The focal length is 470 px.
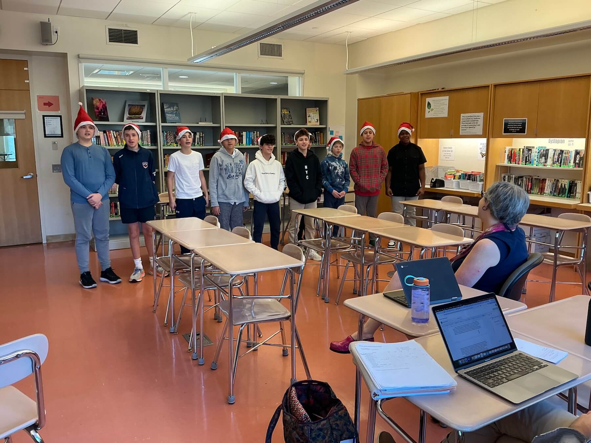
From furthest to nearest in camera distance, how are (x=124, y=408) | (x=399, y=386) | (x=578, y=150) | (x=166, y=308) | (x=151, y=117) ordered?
(x=151, y=117), (x=578, y=150), (x=166, y=308), (x=124, y=408), (x=399, y=386)

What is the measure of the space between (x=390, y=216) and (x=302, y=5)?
3.27 metres

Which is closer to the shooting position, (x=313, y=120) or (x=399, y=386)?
(x=399, y=386)

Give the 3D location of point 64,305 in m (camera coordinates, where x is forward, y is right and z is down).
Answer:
(4.48, -2.19, 0.80)

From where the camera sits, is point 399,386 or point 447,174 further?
point 447,174

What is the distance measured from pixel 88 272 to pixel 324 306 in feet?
8.36

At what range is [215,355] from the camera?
10.6ft

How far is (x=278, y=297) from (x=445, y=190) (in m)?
5.13

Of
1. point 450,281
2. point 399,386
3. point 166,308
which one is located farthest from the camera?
point 166,308

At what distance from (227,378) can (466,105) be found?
5584 mm

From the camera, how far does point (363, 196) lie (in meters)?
6.39

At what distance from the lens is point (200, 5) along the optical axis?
6.20 m

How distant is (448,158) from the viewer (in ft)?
25.4

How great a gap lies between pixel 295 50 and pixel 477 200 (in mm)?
4014

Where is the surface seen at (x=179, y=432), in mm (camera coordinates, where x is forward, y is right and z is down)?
(2496, -614, 1119)

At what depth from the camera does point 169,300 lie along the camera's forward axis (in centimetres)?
412

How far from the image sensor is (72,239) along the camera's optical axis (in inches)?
291

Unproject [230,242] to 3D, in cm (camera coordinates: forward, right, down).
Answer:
(358, -49, 16)

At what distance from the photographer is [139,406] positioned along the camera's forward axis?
109 inches

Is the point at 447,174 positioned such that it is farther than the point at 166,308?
Yes

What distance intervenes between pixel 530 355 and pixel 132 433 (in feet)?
6.53

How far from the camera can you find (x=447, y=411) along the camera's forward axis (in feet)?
4.39

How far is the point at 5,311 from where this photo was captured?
4320 mm
